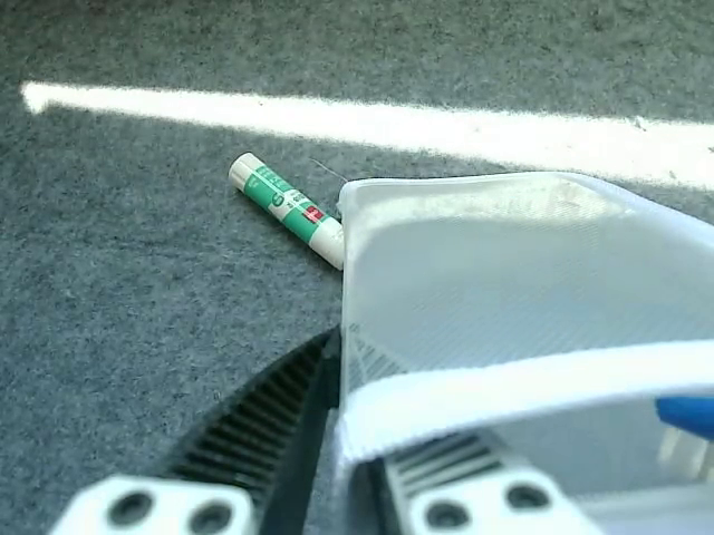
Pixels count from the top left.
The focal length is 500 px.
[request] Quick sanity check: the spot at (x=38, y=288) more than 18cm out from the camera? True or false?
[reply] true
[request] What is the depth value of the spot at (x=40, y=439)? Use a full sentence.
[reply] Looking through the camera, the spot at (x=40, y=439) is about 26.7cm away.
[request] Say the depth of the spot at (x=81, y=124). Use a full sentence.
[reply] The z-distance from the camera to the spot at (x=81, y=124) is 29.8cm.
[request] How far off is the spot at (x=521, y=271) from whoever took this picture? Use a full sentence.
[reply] Along the camera's viewing axis, the spot at (x=521, y=271) is 20.7cm out.
